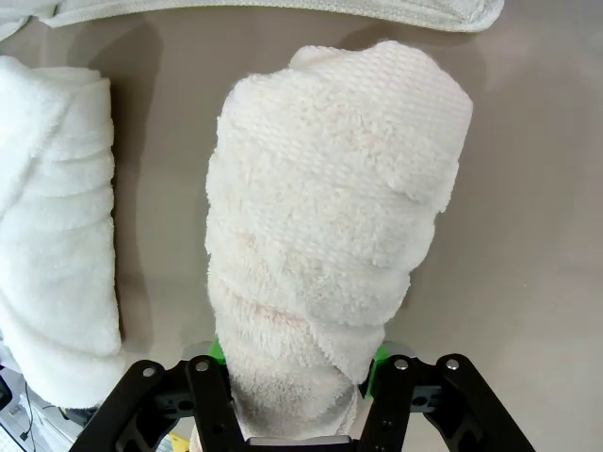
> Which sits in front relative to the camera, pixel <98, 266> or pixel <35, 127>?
pixel <35, 127>
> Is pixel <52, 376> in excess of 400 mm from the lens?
nope
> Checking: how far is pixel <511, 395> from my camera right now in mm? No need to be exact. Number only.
154
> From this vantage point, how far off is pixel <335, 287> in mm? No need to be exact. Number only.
86
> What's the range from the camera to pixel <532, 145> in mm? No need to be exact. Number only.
115
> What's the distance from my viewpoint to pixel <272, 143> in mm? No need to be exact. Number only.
79
